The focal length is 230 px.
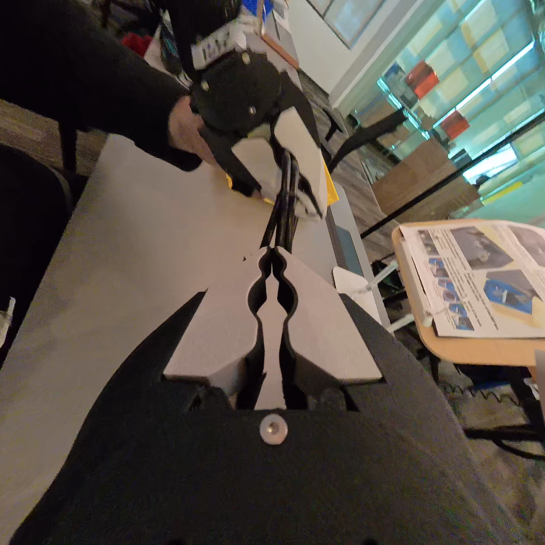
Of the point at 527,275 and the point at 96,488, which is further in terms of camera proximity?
the point at 527,275

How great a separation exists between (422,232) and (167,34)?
2.977ft

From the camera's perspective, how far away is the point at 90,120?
0.295 metres

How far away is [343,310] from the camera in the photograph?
0.285 ft

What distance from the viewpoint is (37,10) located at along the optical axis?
8.99 inches

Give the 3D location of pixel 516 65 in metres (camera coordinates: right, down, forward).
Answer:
(4.714, -3.986, 4.413)

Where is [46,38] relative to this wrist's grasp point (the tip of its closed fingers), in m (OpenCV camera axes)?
(-0.236, -0.230, 0.087)

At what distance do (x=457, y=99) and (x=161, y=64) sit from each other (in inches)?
265.07

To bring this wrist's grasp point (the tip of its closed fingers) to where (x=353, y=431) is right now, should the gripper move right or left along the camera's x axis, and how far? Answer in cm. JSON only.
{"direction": "right", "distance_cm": 1.7}

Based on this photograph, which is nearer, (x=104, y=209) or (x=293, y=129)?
(x=293, y=129)

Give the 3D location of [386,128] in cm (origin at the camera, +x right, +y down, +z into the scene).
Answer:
(67.5, -85.5, 135.4)

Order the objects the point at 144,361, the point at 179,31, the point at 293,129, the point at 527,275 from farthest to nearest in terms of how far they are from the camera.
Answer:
the point at 527,275, the point at 293,129, the point at 179,31, the point at 144,361

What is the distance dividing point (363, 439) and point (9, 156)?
0.523m

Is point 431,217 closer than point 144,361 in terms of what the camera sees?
No

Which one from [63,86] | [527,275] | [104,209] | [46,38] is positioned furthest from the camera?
[527,275]

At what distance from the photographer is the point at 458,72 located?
4.483 meters

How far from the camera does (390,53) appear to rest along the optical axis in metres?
3.995

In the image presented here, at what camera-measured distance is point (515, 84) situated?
4495 millimetres

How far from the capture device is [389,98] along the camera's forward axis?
4417 millimetres

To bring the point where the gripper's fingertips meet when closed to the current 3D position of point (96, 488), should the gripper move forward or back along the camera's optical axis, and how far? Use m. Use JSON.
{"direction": "back", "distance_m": 0.111}

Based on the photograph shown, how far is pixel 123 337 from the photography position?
0.939ft

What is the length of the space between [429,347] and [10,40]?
68.1 cm

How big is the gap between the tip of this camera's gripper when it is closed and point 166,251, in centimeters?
28.1

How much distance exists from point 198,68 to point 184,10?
0.213 feet

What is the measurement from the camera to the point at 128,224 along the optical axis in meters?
0.355

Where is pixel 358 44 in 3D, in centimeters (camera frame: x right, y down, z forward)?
(155.0, -410.7, 412.7)

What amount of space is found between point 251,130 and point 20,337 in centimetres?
30.8
